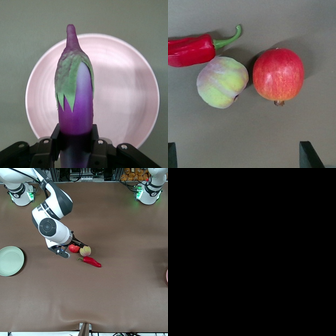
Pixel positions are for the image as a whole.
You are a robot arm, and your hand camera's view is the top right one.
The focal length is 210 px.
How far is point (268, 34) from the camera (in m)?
0.327
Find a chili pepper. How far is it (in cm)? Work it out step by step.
Location: (177, 50)
Edge pixels: (186, 37), (190, 65)
Apparent size = √((190 − 186)² + (65 − 37)²) = 28 px
True size ≈ 4.4 cm
Distance from the camera = focal length × true size / apparent size = 210 × 4.4 / 28 = 33.0 cm
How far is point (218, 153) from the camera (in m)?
0.435
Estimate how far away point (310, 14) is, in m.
0.311
